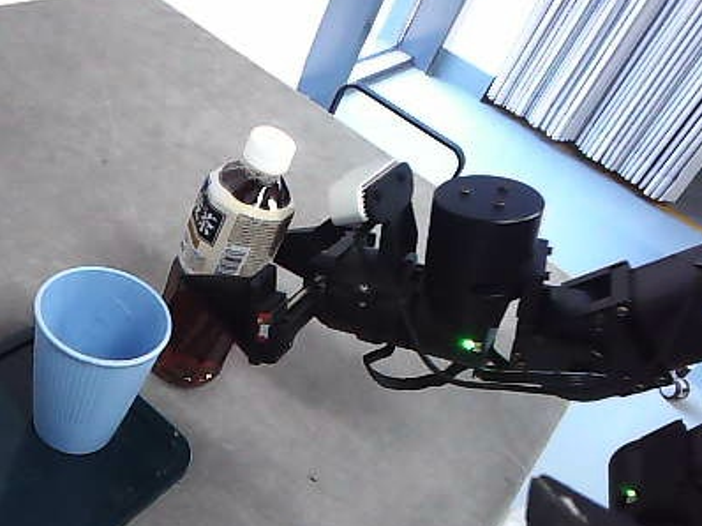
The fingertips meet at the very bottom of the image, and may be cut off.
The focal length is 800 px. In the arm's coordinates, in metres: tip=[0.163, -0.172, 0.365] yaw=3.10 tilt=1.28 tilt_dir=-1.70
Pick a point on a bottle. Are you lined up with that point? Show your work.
Bottle: at (238, 225)
Spot straight below the gripper: below the image
Gap right in the image ≈ 0.048 m
Gap up in the image ≈ 0.369 m
Image right, in the arm's axes = (cos(yaw), sin(yaw)) = (cos(3.10), sin(3.10)) = (-0.999, 0.042)
Image up, in the arm's axes = (-sin(yaw), cos(yaw)) = (-0.042, -0.999)
Move = gap right * image right + gap up * image up = 0.048 * (-0.999, 0.042) + 0.369 * (-0.042, -0.999) = (-0.063, -0.367) m
New position = tip + move = (0.163, -0.172) + (-0.063, -0.367) = (0.100, -0.539) m
Length of the move = sqrt((-0.063)^2 + (-0.367)^2) = 0.372 m
Lined up (within 0.02 m)? 0.372 >= 0.02, so no
